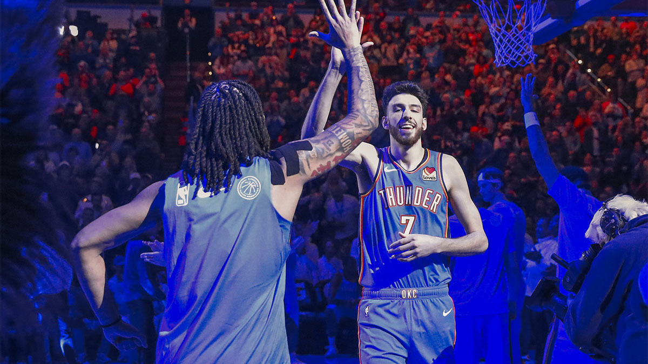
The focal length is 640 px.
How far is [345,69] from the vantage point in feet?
10.4

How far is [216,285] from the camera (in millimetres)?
2348

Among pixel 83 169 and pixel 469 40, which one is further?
pixel 469 40

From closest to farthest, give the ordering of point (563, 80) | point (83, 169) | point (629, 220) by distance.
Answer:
1. point (629, 220)
2. point (83, 169)
3. point (563, 80)

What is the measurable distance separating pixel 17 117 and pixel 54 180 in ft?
0.55

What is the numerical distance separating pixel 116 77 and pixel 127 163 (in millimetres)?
3492

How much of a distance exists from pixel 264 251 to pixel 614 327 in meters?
1.64

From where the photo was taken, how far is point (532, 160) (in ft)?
36.4

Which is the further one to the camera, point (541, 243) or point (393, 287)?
point (541, 243)

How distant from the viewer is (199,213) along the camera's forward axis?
2.38 metres

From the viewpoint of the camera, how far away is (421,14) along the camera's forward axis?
16453 mm

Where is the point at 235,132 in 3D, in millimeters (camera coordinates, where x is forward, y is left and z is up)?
(2471, 339, 189)

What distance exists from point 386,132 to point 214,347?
32.6 feet

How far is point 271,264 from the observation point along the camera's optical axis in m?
2.40

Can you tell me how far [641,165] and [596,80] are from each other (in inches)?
149

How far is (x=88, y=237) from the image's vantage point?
2.40m

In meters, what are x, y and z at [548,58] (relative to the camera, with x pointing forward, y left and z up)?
(14.43, -5.04, 2.76)

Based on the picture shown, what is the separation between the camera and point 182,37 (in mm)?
15219

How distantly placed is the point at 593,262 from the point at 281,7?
14.3m

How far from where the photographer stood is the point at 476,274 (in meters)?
5.68

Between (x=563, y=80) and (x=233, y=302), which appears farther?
(x=563, y=80)

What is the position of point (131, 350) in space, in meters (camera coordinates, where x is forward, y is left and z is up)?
(7.18, 2.15, -1.88)

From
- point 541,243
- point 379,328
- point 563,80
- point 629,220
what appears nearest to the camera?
point 629,220
